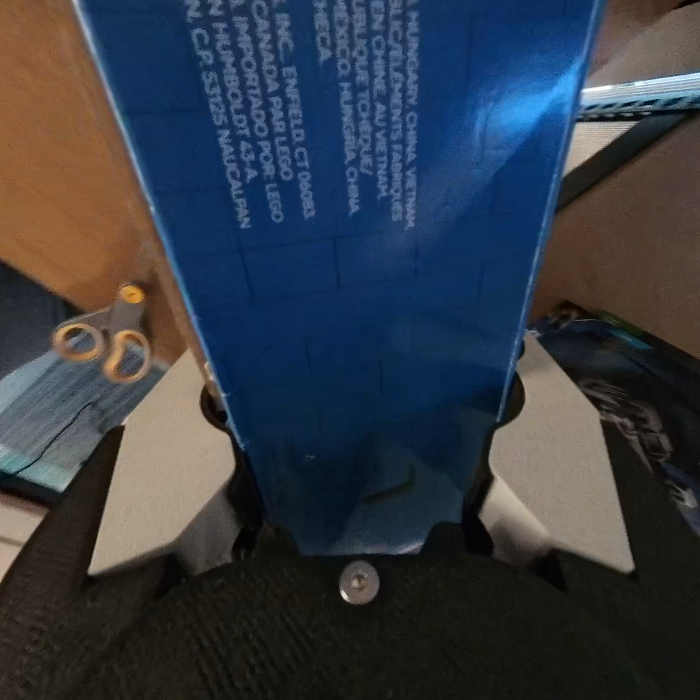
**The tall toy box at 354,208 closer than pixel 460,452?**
Yes.

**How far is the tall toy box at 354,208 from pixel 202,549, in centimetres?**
6.9 centimetres or so.

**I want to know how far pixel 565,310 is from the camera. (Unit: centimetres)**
Close to 39.7 centimetres.

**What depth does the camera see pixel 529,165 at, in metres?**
0.063 metres from the camera.

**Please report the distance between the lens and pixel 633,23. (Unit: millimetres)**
Approximately 268 millimetres.

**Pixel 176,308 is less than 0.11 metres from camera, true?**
Yes.

